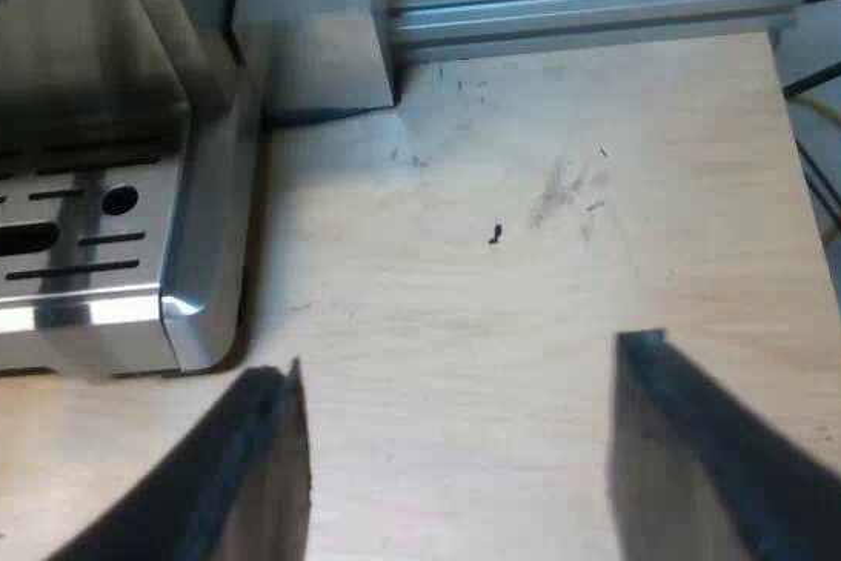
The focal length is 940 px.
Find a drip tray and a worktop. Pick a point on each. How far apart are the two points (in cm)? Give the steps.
Drip tray: at (53, 240), depth: about 47.8 cm
Worktop: at (541, 225), depth: about 49.9 cm
Offset in the image plane: about 25.0 cm
Depth offset = 49.9 - 47.8 = 2.1 cm
Total distance = sqrt(offset in the image plane^2 + depth offset^2) = sqrt(25.0^2 + 2.1^2) = 25.1 cm
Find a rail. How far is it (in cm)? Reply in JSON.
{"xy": [574, 3], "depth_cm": 55.6}
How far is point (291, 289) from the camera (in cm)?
49.6
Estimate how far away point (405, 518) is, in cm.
41.8
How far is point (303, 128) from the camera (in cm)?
56.2
